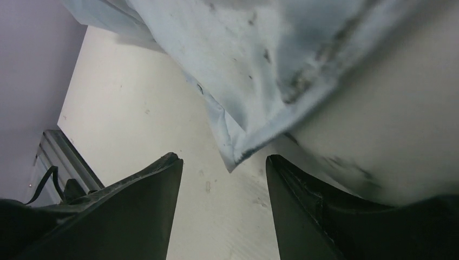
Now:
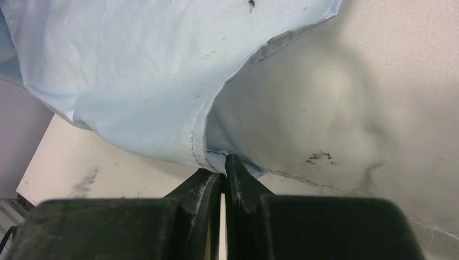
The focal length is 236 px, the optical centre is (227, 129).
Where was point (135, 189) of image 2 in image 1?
[169, 149]
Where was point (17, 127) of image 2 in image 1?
[47, 53]
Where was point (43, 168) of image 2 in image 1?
[77, 103]
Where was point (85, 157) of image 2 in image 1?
[115, 96]
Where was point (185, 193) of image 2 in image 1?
on the gripper
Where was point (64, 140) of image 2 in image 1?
[94, 72]
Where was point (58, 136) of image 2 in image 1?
[89, 67]
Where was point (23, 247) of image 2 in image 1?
on the gripper
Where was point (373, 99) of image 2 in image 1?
out of view
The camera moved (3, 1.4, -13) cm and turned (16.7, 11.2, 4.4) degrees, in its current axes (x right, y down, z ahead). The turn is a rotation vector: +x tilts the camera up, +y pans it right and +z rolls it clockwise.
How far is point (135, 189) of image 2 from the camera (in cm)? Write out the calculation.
Match in image 1: (169, 149)
Lens distortion: small
Corrected for the turn = (169, 149) rotated by (-16.7, -11.2, -4.4) degrees = (115, 234)
Shift in y = 234 - 189 = 45 px
Pixels from centre = 234 - 129 = 105 px
Depth = (focal length × move down - pixels from centre × move ahead) / shift = (236 × 1.4 - 105 × (-13)) / 45 = (330.4 - (-1365)) / 45 = 1695.4 / 45 = 37.7 cm
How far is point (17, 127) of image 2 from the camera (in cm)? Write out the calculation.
Match in image 1: (47, 53)
Lens distortion: small
Corrected for the turn = (47, 53) rotated by (-16.7, -11.2, -4.4) degrees = (-32, 135)
Shift in x = -32 - 17 = -49 px
Pixels from centre = -32 - 227 = -259 px
Depth = (focal length × move right - pixels from centre × move ahead) / shift = (236 × 3 - (-259) × (-13)) / (-49) = (708 - 3367) / (-49) = -2659 / (-49) = 54.3 cm
